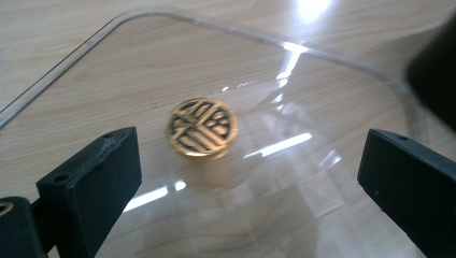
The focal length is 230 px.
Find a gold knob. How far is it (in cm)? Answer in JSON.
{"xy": [201, 128], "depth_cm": 10.8}
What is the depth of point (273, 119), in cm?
15.5
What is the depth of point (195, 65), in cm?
18.0
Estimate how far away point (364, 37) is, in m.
0.213
